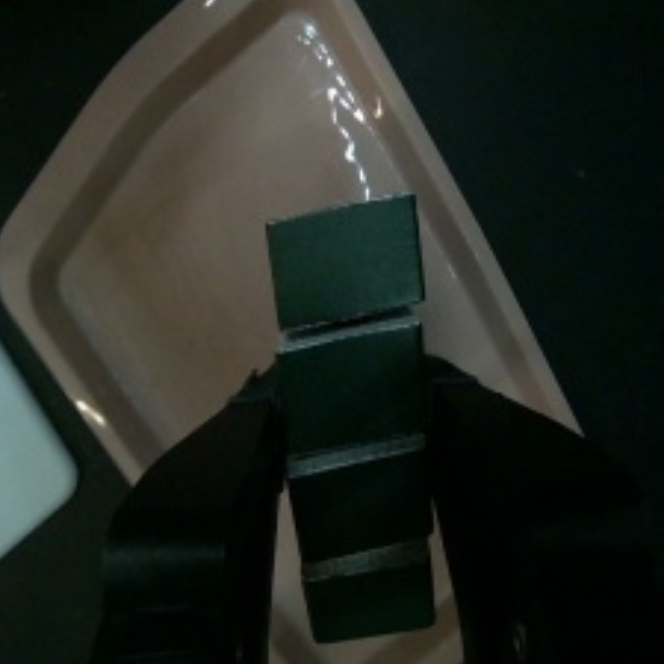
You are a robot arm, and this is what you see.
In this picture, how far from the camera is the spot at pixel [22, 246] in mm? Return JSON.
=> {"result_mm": 170}
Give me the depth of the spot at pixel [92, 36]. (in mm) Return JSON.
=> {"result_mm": 169}
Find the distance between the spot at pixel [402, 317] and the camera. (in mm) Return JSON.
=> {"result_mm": 111}
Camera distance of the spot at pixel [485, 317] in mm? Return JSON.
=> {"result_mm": 196}
